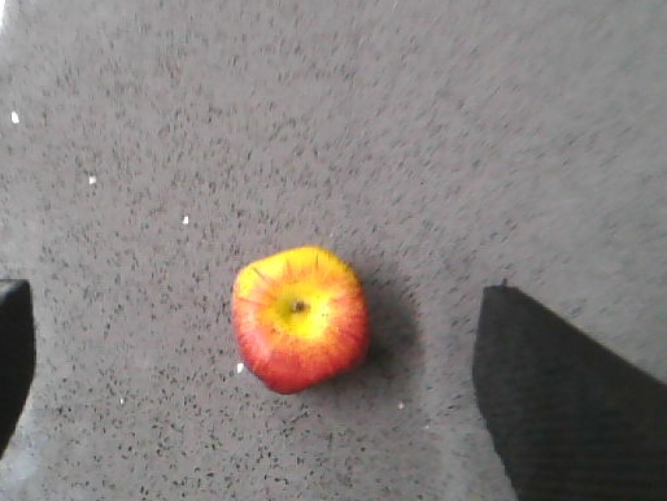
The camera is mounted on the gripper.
Measured across, the apple comes to 6 centimetres.
